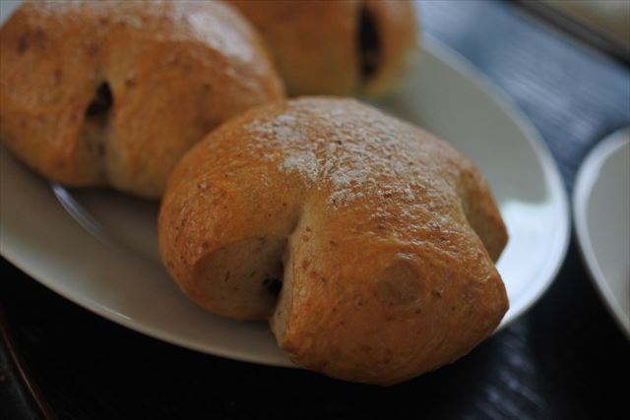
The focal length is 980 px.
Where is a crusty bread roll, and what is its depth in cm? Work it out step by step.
Position in the image: (339, 236)
Edge pixels: (170, 177), (507, 301)
Span in pixels = sqrt((507 - 170)^2 + (301 - 177)^2) = 359 px
True span ≈ 9.5 cm
Depth = focal length * true span / span in pixels = 980 * 9.5 / 359 = 25.9 cm
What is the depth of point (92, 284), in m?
0.271
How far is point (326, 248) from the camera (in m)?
0.250
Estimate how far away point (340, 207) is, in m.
0.254
